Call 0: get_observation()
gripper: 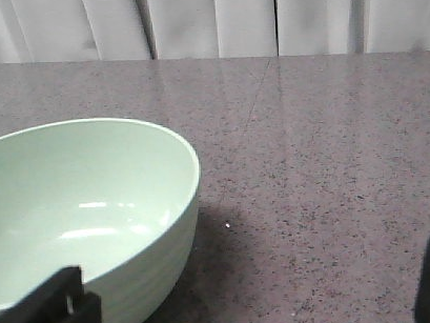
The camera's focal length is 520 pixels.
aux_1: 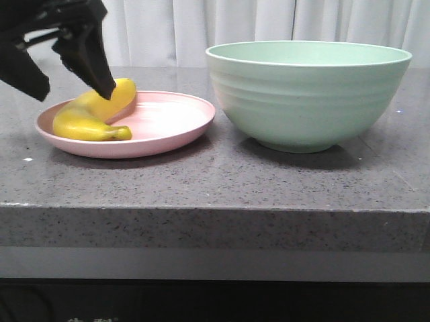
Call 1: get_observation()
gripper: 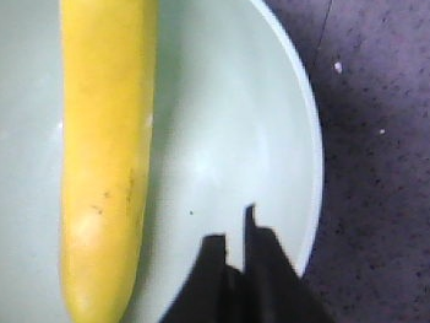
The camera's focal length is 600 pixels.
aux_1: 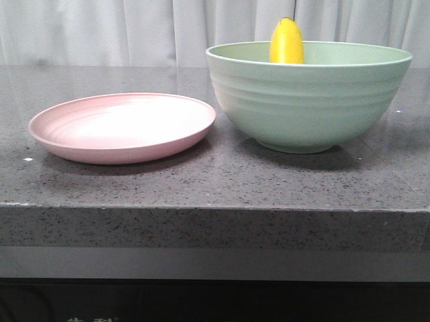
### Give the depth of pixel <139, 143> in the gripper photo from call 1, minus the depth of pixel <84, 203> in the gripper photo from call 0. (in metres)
-0.161 m

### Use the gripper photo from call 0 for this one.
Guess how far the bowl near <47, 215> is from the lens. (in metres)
0.418 m

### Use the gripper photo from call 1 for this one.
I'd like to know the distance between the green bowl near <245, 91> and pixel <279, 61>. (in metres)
0.052 m

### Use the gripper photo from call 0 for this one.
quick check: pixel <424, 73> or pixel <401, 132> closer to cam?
pixel <401, 132>

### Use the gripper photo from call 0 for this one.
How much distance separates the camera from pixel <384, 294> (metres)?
0.348 m

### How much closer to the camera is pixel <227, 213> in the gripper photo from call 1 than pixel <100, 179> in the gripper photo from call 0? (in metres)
0.129 m

